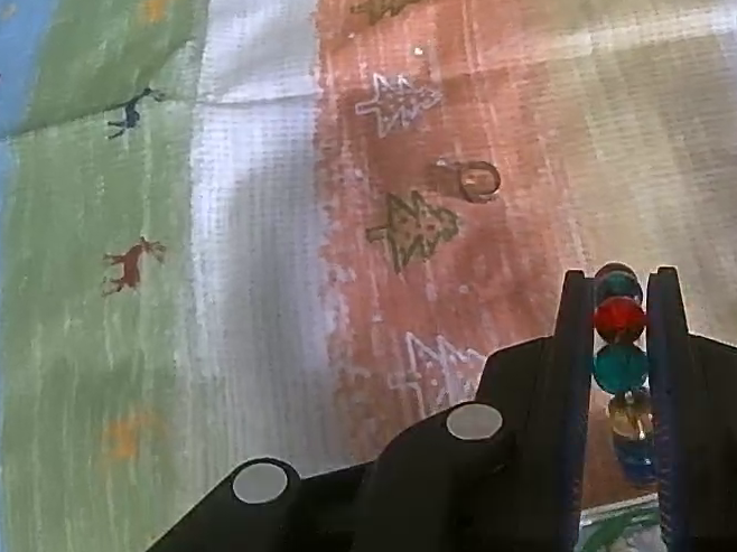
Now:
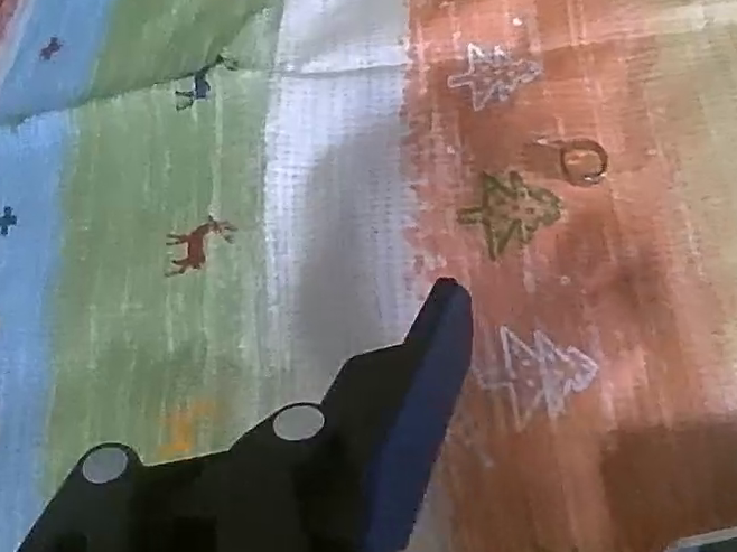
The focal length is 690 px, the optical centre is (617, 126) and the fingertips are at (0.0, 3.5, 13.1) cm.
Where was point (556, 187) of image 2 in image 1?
[454, 205]
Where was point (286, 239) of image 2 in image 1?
[212, 258]
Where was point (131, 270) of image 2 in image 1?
[71, 292]
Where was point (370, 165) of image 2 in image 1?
[287, 188]
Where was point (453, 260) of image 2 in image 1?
[362, 274]
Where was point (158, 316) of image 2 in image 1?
[97, 334]
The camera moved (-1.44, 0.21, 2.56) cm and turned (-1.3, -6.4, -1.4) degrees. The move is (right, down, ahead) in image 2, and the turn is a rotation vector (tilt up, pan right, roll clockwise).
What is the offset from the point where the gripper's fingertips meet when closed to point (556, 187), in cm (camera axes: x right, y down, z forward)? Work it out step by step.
Same point in image 1: (454, 205)
Lens distortion: too large to triangulate
Estimated depth ~ 28.2 cm
Right of the camera = (x - centre x) * depth / focal length = (556 - 617) * 28.2 / 690 = -2.5 cm
Down from the camera = (y - centre y) * depth / focal length = (187 - 126) * 28.2 / 690 = 2.5 cm
From the fingertips = (right, down, depth) - fingertips = (-2.5, 2.5, 28.2) - (0.0, 3.5, 13.1) = (-2.5, -1.0, 15.1) cm
If I closed now, would that point be between the fingertips? no
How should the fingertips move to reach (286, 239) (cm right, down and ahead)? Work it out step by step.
Same point in image 1: (212, 258)
Lens distortion: too large to triangulate
Estimated depth ~ 25.7 cm
Right of the camera ~ -13.6 cm
Down from the camera ~ 4.6 cm
From the fingertips = (right, down, depth) - fingertips = (-13.6, 4.6, 25.7) - (0.0, 3.5, 13.1) = (-13.6, 1.1, 12.6) cm
If I closed now, would that point be between the fingertips? no
